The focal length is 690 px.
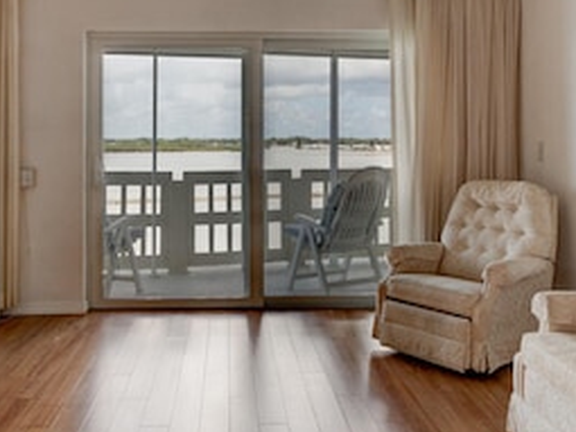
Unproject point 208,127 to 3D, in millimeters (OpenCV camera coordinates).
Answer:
(-586, -661, 5055)

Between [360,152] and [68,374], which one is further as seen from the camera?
[360,152]

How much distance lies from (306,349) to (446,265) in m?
1.05

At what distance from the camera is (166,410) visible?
338cm

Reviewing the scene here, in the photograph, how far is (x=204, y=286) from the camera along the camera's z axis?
525 cm

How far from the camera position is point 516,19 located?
4903mm

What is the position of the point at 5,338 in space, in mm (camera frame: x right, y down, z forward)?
(-1812, 759, 4538)

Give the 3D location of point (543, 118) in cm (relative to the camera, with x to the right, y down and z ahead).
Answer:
(170, -67, 468)

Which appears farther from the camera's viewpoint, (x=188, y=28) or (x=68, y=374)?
(x=188, y=28)

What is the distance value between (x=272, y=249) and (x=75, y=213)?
1453mm

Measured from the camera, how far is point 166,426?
3211 mm

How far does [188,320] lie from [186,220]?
0.71m

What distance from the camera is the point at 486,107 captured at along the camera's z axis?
4.95 m

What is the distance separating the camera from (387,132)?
515 cm

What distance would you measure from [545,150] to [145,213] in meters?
2.83

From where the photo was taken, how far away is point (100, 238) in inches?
202

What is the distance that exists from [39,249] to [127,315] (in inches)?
31.2

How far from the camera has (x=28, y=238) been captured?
502 centimetres

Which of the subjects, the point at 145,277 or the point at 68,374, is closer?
the point at 68,374

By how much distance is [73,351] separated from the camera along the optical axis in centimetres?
425

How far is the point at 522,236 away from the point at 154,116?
2.62 m
